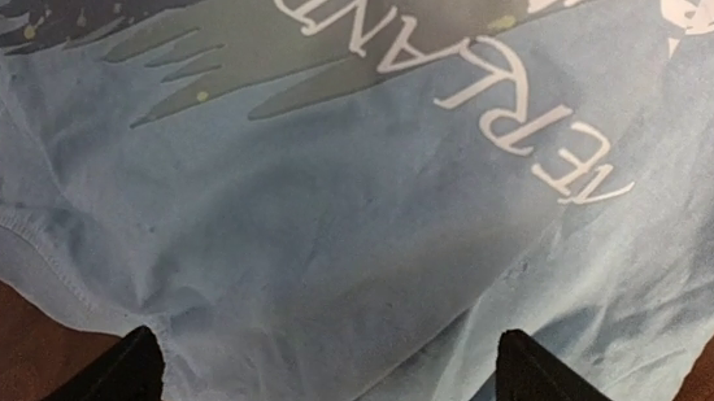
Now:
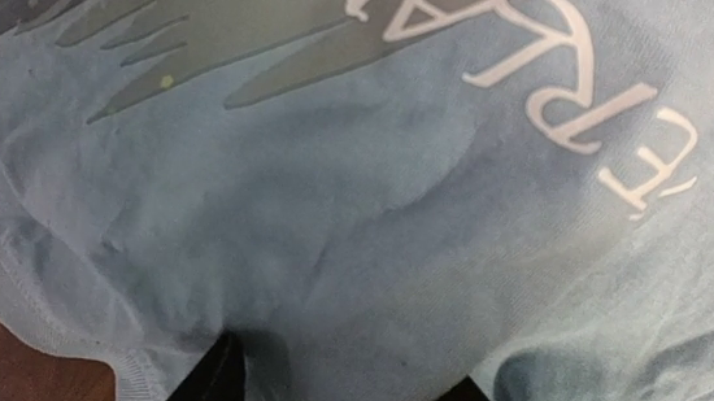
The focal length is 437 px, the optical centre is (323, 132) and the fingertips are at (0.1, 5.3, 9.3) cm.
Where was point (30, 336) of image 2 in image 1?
[58, 313]
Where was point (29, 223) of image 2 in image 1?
[61, 214]
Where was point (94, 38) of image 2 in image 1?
[139, 57]
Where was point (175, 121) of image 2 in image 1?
[207, 128]
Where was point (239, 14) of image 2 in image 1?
[266, 46]
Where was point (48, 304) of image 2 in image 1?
[83, 282]
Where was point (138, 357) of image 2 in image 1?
[162, 325]
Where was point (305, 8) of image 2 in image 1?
[318, 44]
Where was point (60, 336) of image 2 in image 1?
[89, 311]
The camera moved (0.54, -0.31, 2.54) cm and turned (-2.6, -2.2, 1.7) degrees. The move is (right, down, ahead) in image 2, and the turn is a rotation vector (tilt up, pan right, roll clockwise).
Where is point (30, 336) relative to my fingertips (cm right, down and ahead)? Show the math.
Match in image 1: (58, 313)
Lens distortion: too large to triangulate
Estimated depth ≈ 9.8 cm
Right of the camera ≈ -8.5 cm
Down from the camera ≈ 5.9 cm
Offset = (right, down, depth) - fingertips = (-8.5, 5.9, 9.8) - (0.1, 5.3, 9.3) = (-8.6, 0.6, 0.5) cm
Between the fingers? no
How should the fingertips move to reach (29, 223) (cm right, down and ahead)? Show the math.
Match in image 1: (61, 214)
Lens distortion: too large to triangulate
Estimated depth ≈ 10.4 cm
Right of the camera ≈ -8.5 cm
Down from the camera ≈ 2.6 cm
Offset = (right, down, depth) - fingertips = (-8.5, 2.6, 10.4) - (0.1, 5.3, 9.3) = (-8.6, -2.7, 1.1) cm
Between the fingers? no
